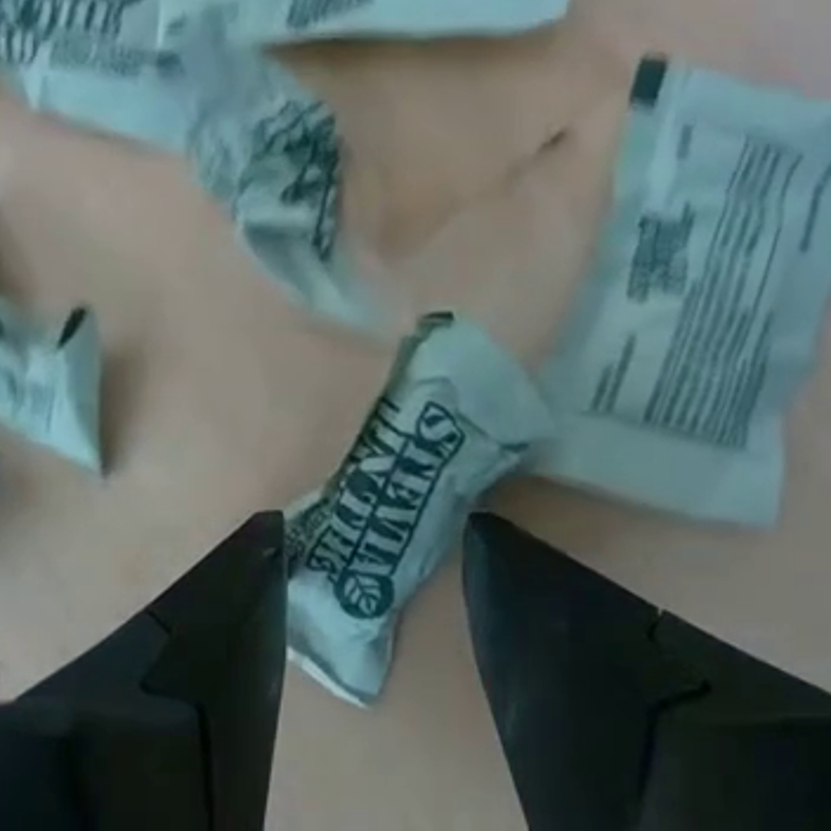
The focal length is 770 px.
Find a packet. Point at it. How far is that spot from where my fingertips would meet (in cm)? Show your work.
Where the fingertips would meet: at (379, 546), depth: about 11.0 cm
Packet: at (676, 369), depth: about 10.2 cm
Forward = object depth - fingertip depth = 10.2 - 11.0 = -0.8 cm
Right of the fingertips: about 3.9 cm
Down from the fingertips: about -2.5 cm
Total distance = sqrt(forward^2 + right^2 + down^2) = sqrt((-0.8)^2 + 3.9^2 + (-2.5)^2) = 4.7 cm
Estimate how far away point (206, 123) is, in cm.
11.0
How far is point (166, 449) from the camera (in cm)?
11.5
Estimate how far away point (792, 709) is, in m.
0.06
